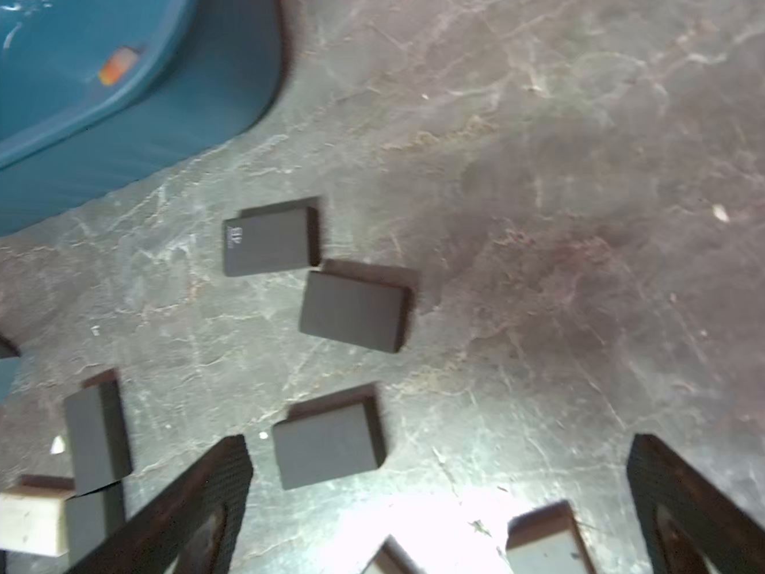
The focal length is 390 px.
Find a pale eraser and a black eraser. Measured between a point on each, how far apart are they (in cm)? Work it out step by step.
Pale eraser: pixel (28, 515), depth ≈ 19.1 cm
Black eraser: pixel (354, 312), depth ≈ 15.9 cm
Difference across the image ≈ 19.5 cm
Depth difference = 19.1 − 15.9 = 3.2 cm
Distance = √(difference across the image² + depth difference²) = √(19.5² + 3.2²) = 19.8 cm
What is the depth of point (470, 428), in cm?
15.2
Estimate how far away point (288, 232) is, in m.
0.17
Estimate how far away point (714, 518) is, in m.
0.07
